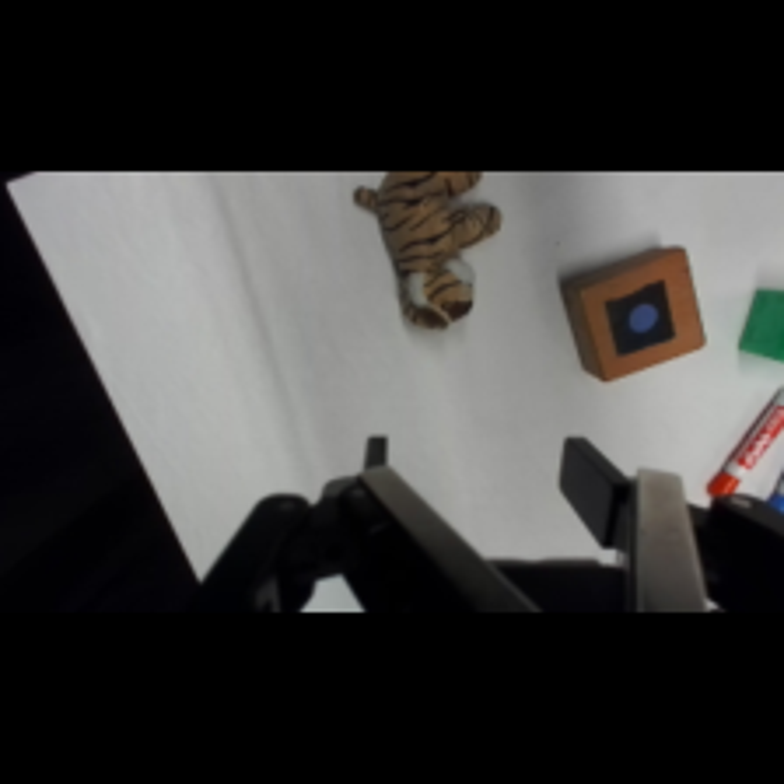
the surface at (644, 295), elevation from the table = 3.6cm
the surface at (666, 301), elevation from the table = 3.6cm
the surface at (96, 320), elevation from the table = 0.0cm
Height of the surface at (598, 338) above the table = 3.7cm
